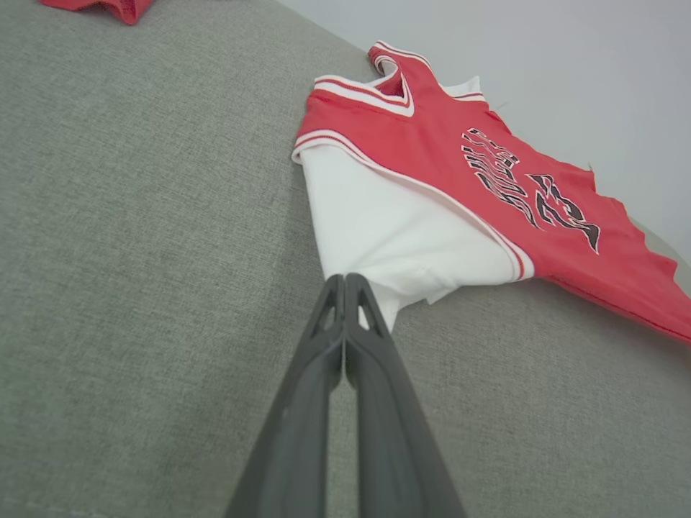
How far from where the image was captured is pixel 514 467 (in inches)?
6.56

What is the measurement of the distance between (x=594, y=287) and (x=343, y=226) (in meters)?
0.172

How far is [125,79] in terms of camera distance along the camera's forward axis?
16.8 cm

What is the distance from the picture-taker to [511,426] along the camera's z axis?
0.175 metres

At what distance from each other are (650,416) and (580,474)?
93 mm

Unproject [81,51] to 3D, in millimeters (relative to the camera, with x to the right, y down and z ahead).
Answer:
(-133, -105, 166)

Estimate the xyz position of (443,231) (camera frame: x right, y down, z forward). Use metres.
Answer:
(0.052, -0.015, 0.186)

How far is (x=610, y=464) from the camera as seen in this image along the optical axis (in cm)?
19.5

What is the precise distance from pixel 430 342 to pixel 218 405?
0.100m

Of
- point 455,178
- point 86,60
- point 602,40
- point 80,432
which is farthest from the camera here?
point 602,40

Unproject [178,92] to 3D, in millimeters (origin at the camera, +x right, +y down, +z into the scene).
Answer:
(-88, -88, 179)

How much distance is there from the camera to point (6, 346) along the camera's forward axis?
0.343 ft

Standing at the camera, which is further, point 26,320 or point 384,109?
point 384,109

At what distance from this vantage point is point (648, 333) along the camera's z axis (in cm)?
27.8

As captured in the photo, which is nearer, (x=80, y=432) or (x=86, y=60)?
(x=80, y=432)

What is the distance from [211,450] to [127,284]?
66 mm

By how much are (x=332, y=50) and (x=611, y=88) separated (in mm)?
520

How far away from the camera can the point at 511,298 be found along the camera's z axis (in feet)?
0.708

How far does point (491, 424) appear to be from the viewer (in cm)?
17.0

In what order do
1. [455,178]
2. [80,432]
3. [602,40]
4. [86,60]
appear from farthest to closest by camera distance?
[602,40], [455,178], [86,60], [80,432]

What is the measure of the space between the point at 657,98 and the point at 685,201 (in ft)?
0.904

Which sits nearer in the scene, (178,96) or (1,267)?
(1,267)

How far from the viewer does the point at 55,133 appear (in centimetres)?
13.8
